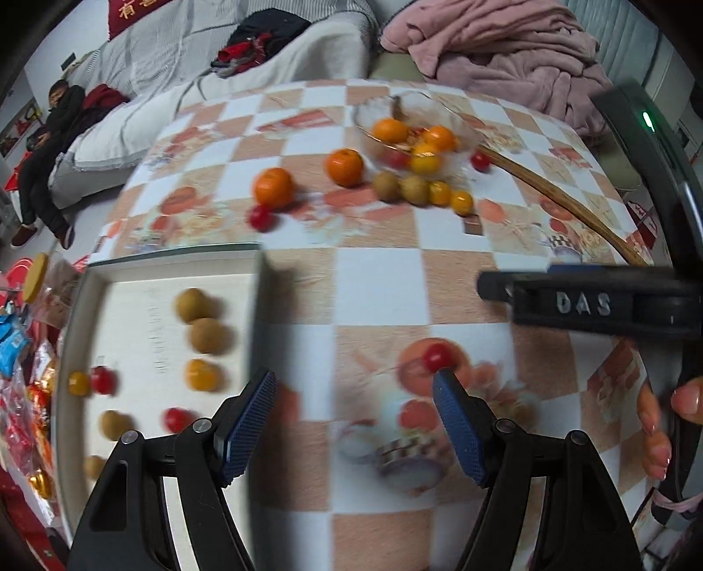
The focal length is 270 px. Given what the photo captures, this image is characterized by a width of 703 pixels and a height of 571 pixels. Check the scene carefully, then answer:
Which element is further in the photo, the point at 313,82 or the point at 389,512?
the point at 313,82

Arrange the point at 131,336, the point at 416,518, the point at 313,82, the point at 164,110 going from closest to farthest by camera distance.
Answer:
the point at 416,518
the point at 131,336
the point at 313,82
the point at 164,110

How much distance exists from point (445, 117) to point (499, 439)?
0.312 metres

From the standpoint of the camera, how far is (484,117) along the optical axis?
0.310 metres

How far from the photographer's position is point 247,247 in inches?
6.79

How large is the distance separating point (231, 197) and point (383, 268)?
0.168 meters

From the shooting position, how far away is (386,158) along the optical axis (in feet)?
0.696

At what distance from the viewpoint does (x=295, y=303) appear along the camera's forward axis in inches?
7.50

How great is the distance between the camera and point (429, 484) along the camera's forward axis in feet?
0.456

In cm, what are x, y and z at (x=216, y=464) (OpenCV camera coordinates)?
(-4.1, 4.9, 6.2)

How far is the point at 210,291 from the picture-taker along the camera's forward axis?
0.191 m

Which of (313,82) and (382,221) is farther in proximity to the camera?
(313,82)

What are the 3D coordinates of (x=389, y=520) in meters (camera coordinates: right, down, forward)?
(0.023, 0.140, 0.129)

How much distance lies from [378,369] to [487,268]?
123 mm

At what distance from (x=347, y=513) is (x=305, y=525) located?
2.9 centimetres

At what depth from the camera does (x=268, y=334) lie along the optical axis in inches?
7.12

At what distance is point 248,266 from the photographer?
191 millimetres

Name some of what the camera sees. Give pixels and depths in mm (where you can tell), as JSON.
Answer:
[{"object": "white tray", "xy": [132, 307], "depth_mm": 184}, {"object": "person", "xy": [48, 144]}]
